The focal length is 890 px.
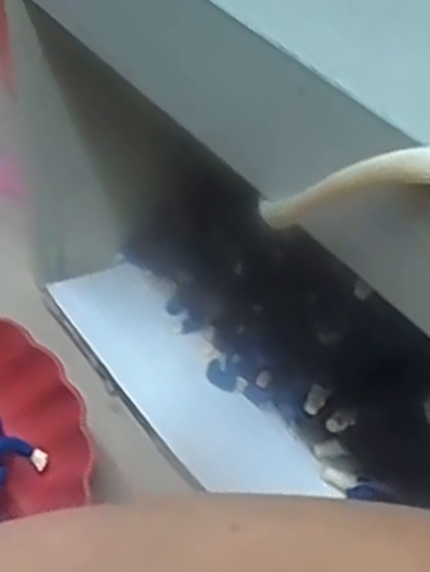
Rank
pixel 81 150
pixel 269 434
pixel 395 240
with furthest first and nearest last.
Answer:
pixel 81 150 → pixel 269 434 → pixel 395 240

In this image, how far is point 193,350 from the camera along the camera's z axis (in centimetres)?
52.5

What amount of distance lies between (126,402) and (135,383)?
1.2 cm

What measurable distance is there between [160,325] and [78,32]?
0.194 metres

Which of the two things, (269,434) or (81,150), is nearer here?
(269,434)

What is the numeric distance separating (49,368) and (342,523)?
0.222m

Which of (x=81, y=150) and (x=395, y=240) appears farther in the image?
(x=81, y=150)

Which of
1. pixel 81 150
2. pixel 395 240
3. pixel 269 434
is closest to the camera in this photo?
pixel 395 240

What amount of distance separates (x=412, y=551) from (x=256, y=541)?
0.059 meters

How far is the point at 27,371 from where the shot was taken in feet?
1.611

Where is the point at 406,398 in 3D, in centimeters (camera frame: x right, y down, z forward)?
(9.8, 5.8, 46.1)

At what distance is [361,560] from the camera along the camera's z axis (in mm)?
293

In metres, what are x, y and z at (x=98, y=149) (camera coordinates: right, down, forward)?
(-0.080, -0.094, 0.608)

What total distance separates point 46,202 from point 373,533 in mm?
383

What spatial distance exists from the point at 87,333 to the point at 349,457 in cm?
17.5

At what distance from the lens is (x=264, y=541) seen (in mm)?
285

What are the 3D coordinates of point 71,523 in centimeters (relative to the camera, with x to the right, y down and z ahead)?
(-4.4, 7.3, 27.3)

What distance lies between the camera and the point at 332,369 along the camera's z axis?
1.582 ft

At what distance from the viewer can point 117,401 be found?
0.519m

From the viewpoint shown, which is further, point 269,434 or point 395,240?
point 269,434

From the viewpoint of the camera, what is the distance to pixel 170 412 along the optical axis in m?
0.506

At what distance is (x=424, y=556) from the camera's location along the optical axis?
30.6cm

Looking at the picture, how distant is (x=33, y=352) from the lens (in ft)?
1.599
